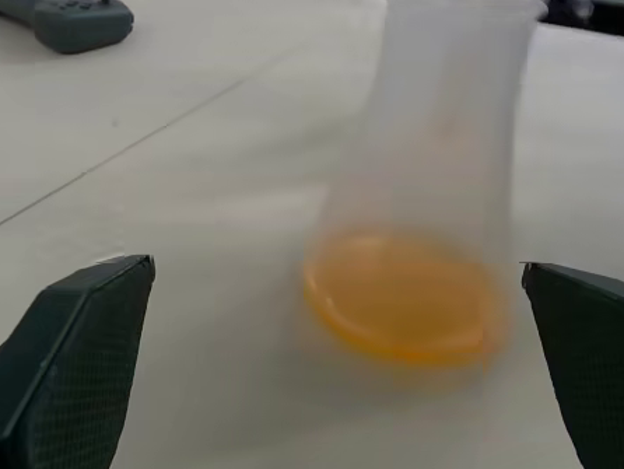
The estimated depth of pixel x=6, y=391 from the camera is six centimetres.
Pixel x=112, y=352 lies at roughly eight centimetres from the camera.
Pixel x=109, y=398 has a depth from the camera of eight centimetres.
